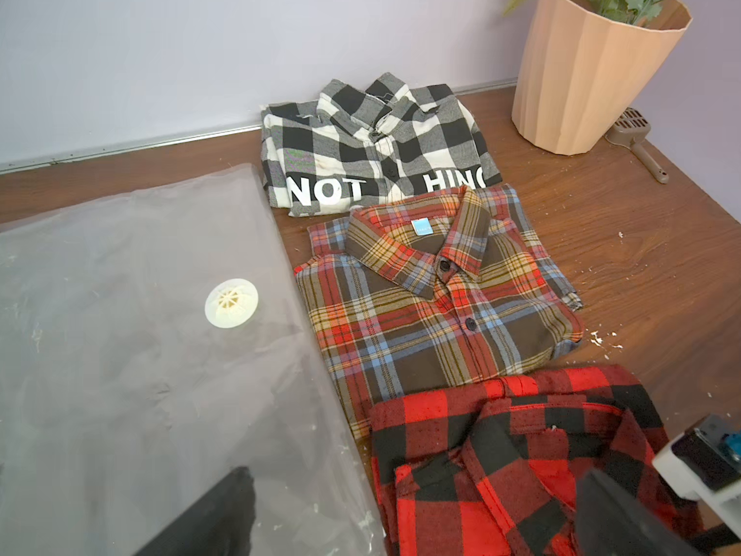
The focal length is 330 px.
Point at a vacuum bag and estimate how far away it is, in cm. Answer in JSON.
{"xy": [119, 357], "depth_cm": 31.0}
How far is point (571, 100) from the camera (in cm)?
46.8
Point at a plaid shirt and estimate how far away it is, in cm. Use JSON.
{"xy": [438, 315], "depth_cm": 33.9}
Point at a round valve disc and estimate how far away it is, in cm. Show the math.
Position in the image: (231, 303)
Edges: (221, 283), (241, 324)
Size in the image = sqrt((241 - 221)^2 + (324 - 283)^2) = 46 px
Physical size ≈ 5.1 cm
Distance = focal length * physical size / size in the image = 330 * 5.1 / 46 = 36.6 cm
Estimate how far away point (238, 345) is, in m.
0.330
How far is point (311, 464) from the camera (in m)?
0.288
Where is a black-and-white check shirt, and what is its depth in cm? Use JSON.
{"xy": [373, 147], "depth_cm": 44.7}
